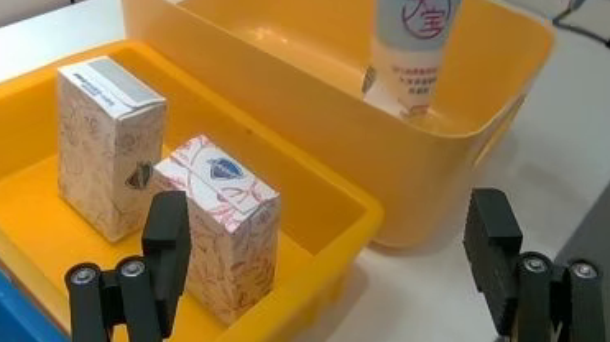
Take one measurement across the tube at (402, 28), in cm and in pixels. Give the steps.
Actual span ≈ 5.0 cm
Edges: (377, 22), (448, 40)
Span in the image = sqrt((448 - 377)^2 + (40 - 22)^2) = 73 px
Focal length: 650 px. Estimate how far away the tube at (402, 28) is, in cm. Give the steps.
Distance from the camera = focal length * actual span / span in the image = 650 * 5.0 / 73 = 44.5 cm
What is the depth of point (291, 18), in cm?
58.1
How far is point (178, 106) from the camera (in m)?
0.433
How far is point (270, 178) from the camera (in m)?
0.411
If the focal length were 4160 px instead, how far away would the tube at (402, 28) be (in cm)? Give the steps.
Distance from the camera = focal length * actual span / span in the image = 4160 * 5.0 / 73 = 284.9 cm
